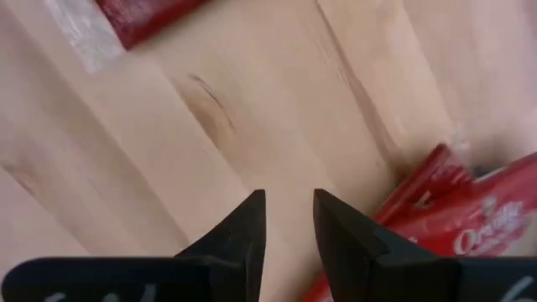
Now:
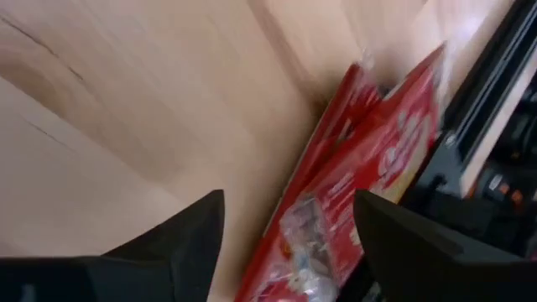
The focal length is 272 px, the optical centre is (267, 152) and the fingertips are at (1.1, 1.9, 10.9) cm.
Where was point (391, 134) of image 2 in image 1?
[473, 216]
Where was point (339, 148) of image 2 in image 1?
[408, 214]
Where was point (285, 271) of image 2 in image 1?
out of view
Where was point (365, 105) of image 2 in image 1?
[451, 182]
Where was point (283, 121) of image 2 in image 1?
[363, 179]
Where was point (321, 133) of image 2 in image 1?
[397, 197]
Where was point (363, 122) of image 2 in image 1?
[443, 197]
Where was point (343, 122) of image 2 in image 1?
[422, 193]
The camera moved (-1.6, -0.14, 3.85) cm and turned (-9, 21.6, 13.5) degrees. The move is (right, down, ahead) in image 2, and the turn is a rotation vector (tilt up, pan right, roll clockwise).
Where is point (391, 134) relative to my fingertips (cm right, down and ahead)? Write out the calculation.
Match in image 1: (473, 216)
Lens distortion: small
Without the rotation = (473, 216) rotated by (9, -21.6, -13.5) degrees = (344, 135)
Disparity in x = 344 - 391 = -47 px
Pixels from centre = 344 - 267 = 77 px
Depth = (focal length * move right - pixels from centre * move ahead) / disparity = (272 * (-1.6) - 77 * 3.85) / (-47) = (-435.2 - 296.45) / (-47) = -731.65 / (-47) = 15.6 cm
Right of the camera = (x - centre x) * depth / focal length = (391 - 267) * 15.6 / 272 = 7.1 cm
Down from the camera = (y - centre y) * depth / focal length = (134 - 152) * 15.6 / 272 = -1.0 cm
From the fingertips = (right, down, depth) - fingertips = (7.1, -1.0, 15.6) - (1.1, 1.9, 10.9) = (6.0, -2.9, 4.7) cm
Would closing now pinch that exact spot? no
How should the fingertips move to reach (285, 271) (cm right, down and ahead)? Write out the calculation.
Match in image 1: out of view, so can't triangulate
Depth: about 15.7 cm
Right of the camera = (x - centre x) * depth / focal length = (285 - 267) * 15.7 / 272 = 1.0 cm
Down from the camera = (y - centre y) * depth / focal length = (271 - 152) * 15.7 / 272 = 6.9 cm
From the fingertips = (right, down, depth) - fingertips = (1.0, 6.9, 15.7) - (1.1, 1.9, 10.9) = (-0.1, 5.0, 4.8) cm
Would closing now pinch that exact spot? no
